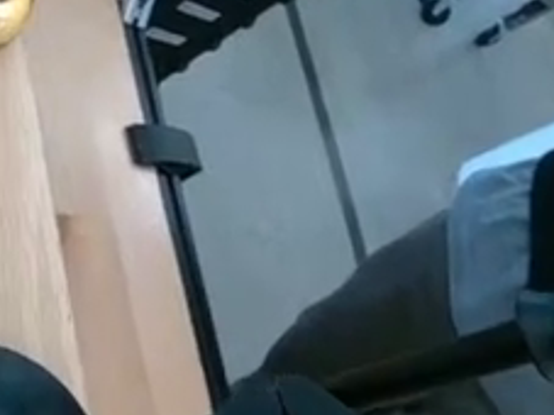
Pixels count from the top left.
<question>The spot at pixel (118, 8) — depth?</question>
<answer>Around 52.1 cm.</answer>
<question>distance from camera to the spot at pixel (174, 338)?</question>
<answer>Around 44.0 cm.</answer>
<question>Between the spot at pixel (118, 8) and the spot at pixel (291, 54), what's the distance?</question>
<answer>Around 204.1 cm.</answer>
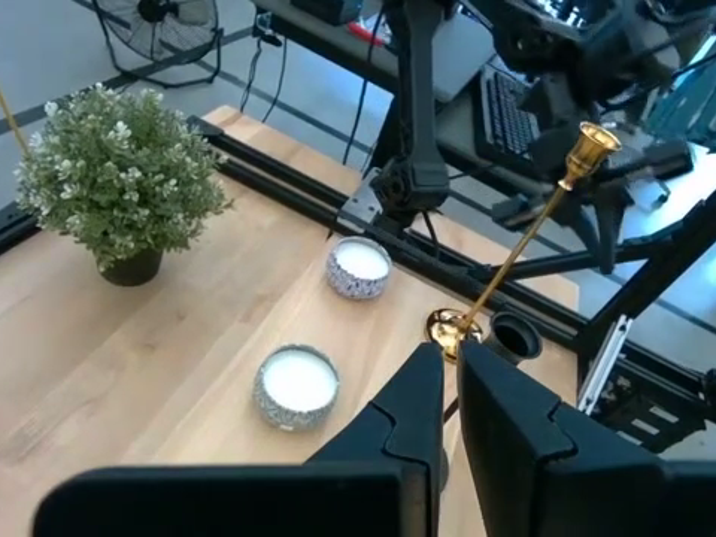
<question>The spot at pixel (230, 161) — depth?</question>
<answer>Around 80.2 cm.</answer>
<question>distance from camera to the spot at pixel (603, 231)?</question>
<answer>Around 42.5 cm.</answer>
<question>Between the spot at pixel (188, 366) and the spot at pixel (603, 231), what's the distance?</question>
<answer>Around 44.9 cm.</answer>
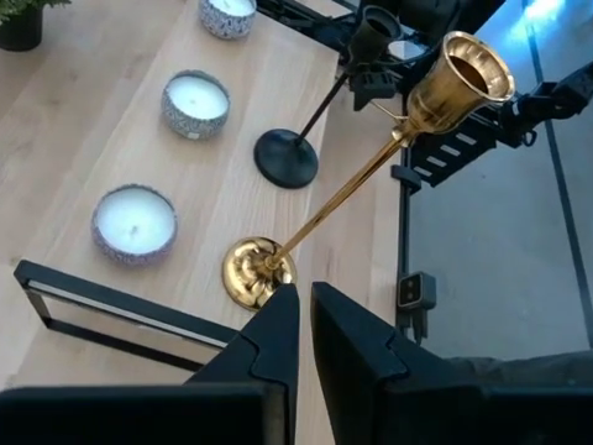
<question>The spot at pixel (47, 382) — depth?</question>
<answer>Around 36.5 cm.</answer>
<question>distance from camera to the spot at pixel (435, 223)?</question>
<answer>Around 197.1 cm.</answer>
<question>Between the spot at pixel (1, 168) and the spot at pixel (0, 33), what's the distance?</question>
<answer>Around 18.5 cm.</answer>
